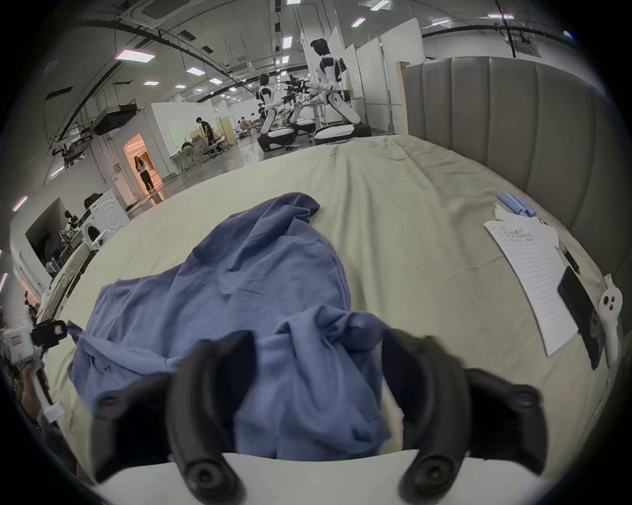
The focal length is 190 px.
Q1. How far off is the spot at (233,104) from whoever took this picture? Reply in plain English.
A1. Looking through the camera, the spot at (233,104) is about 204.3 in away.

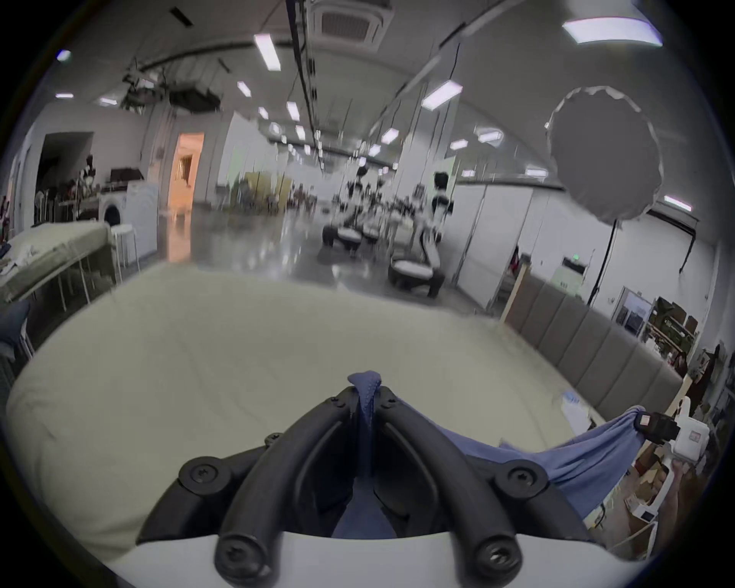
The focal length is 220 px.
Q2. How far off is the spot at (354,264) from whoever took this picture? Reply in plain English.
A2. Looking through the camera, the spot at (354,264) is about 129.2 in away.

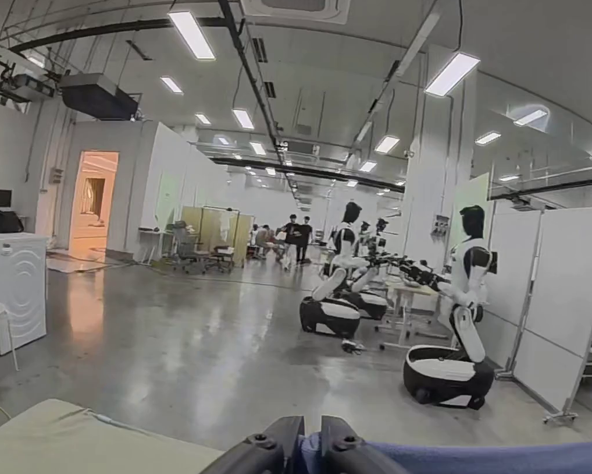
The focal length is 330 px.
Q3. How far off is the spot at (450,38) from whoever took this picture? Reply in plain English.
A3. Looking through the camera, the spot at (450,38) is about 201.3 in away.

